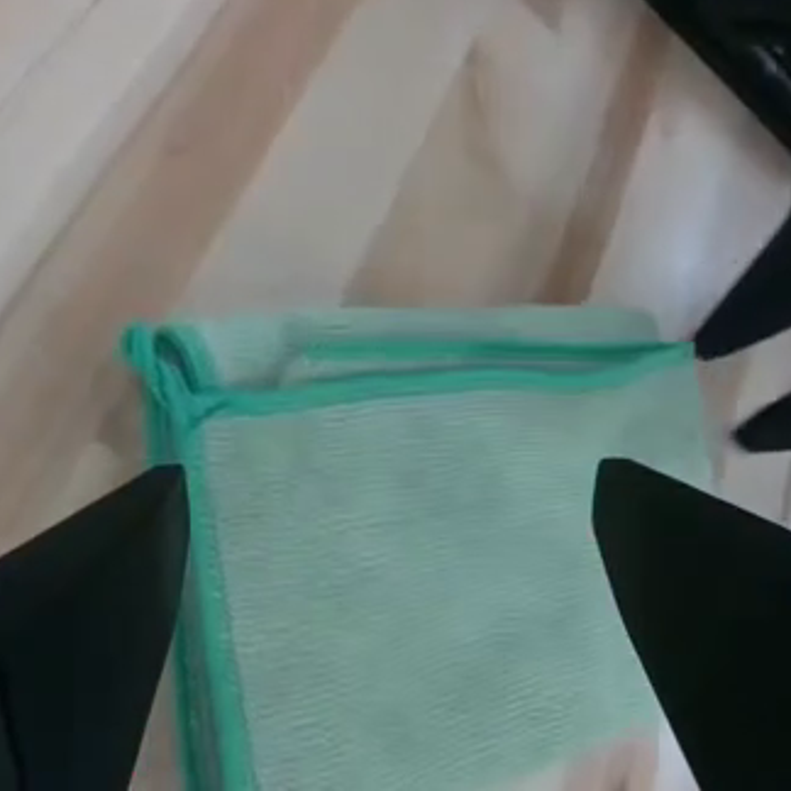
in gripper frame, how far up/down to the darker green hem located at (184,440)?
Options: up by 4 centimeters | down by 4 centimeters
down by 4 centimeters
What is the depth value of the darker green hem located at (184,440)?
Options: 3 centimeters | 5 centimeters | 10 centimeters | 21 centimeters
21 centimeters
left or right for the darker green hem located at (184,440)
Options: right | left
left
